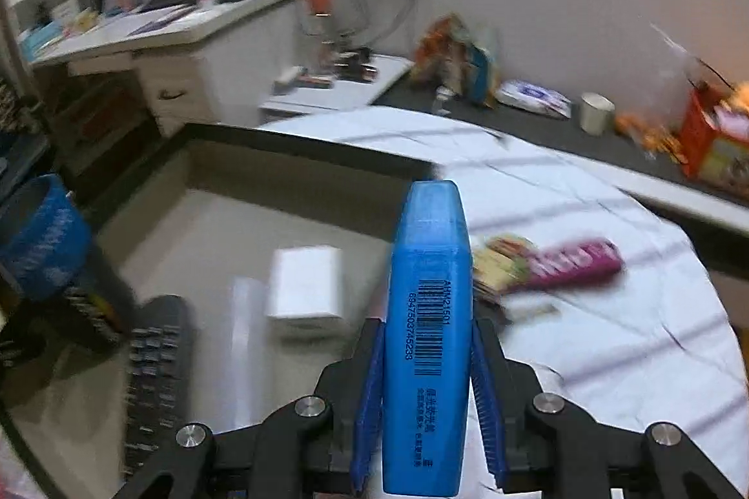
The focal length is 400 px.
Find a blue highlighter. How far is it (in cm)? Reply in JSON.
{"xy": [427, 339], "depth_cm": 10.9}
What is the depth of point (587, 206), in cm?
30.0
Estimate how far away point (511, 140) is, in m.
0.37
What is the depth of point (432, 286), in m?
0.12
